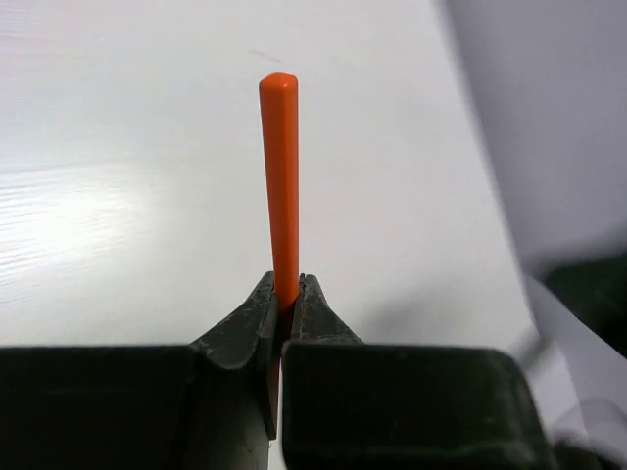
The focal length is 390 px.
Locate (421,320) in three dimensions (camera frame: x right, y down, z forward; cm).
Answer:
(14.9, 10.5, 49.3)

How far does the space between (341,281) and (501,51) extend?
0.49 meters

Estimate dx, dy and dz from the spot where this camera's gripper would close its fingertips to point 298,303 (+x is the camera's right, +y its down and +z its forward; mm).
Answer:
(3, 2, -40)

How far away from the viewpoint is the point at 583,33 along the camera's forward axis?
1.787 feet

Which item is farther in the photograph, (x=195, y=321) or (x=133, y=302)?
(x=195, y=321)

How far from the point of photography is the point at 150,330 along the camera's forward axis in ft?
0.99

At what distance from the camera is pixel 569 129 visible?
1.934 feet

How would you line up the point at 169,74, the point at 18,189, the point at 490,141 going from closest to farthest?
the point at 18,189 → the point at 169,74 → the point at 490,141

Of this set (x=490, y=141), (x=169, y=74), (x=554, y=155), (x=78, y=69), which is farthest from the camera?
(x=490, y=141)

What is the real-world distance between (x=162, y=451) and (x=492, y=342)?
0.63 metres

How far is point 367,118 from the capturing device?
493 millimetres

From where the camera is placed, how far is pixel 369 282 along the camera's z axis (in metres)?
0.45

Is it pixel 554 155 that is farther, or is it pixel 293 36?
pixel 554 155

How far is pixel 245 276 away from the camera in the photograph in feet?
1.18

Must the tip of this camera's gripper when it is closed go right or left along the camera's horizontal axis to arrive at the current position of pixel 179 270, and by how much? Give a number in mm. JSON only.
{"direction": "left", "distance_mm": 101}

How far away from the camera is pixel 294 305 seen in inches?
4.55

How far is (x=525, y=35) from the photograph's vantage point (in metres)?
0.59

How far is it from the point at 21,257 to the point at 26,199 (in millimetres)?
41

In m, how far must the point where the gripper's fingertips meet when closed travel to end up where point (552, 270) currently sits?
0.18

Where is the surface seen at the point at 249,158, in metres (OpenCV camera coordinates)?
(-0.056, -0.080, 0.381)

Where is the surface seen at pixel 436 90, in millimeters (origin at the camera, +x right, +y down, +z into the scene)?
(203, -231, 597)

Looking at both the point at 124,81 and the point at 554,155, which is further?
the point at 554,155

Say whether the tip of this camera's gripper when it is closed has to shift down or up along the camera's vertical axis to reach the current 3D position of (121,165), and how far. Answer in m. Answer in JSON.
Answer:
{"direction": "up", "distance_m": 0.076}

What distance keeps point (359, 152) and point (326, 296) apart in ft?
0.60

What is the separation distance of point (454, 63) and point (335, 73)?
289mm

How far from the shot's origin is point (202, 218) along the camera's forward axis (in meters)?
0.34

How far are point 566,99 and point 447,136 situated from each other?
0.19 m
